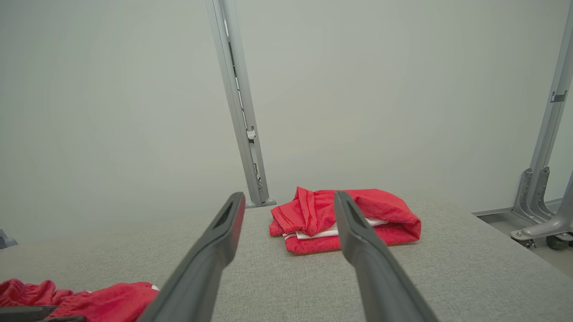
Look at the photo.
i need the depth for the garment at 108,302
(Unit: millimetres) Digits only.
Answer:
221
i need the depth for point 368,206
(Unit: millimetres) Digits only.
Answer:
313
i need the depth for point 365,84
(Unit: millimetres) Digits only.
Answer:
656
